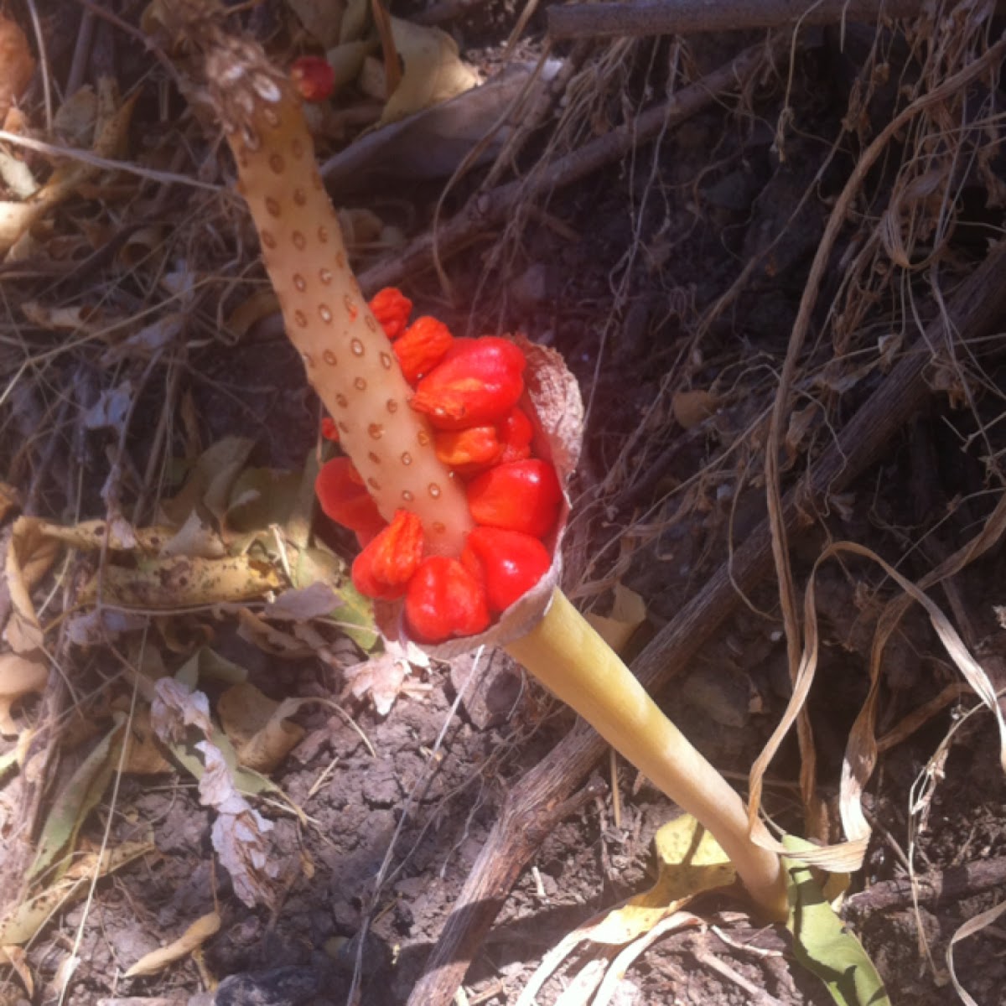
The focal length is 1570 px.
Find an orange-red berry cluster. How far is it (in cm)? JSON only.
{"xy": [476, 457], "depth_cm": 27.6}
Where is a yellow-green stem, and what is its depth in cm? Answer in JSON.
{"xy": [645, 738], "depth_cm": 33.0}
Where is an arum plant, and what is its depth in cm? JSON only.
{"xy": [448, 461], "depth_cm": 27.5}
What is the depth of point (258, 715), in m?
0.476
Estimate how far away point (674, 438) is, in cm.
45.5
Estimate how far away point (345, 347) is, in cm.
25.2
